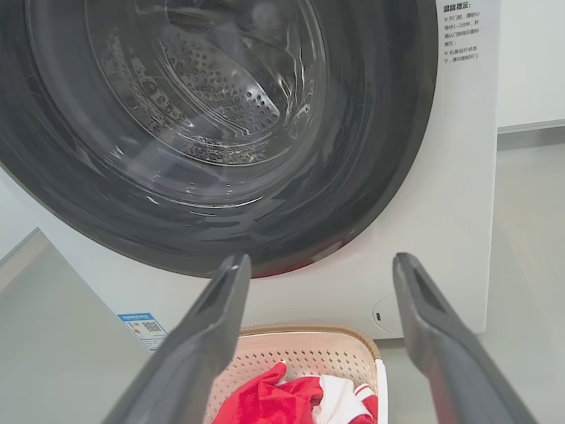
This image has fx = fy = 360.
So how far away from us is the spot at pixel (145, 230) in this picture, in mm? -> 488 mm
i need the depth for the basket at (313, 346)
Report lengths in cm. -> 47.9 cm
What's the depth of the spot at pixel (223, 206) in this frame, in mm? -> 464 mm
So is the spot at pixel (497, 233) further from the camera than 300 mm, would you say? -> Yes
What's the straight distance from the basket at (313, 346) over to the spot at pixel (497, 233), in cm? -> 51.1 cm
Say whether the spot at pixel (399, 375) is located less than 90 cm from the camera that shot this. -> Yes
